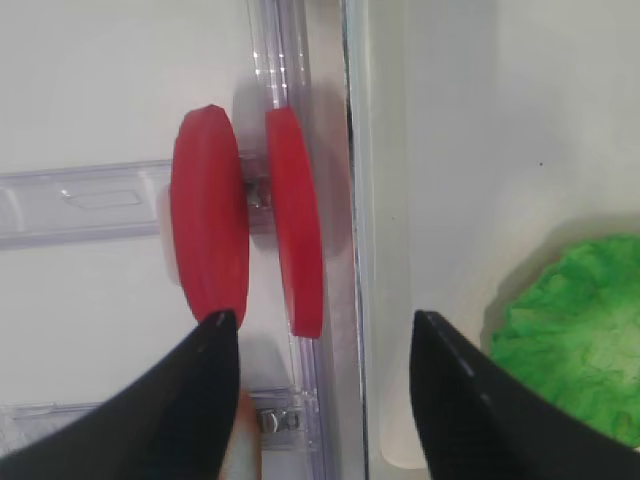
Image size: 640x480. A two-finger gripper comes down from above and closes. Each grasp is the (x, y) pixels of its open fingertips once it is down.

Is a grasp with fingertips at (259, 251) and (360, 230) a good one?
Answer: Yes

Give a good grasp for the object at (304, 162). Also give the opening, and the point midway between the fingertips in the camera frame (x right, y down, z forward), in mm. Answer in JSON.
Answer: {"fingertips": [[254, 221], [354, 205]], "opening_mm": 35, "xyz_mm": [-6, -2, 169]}

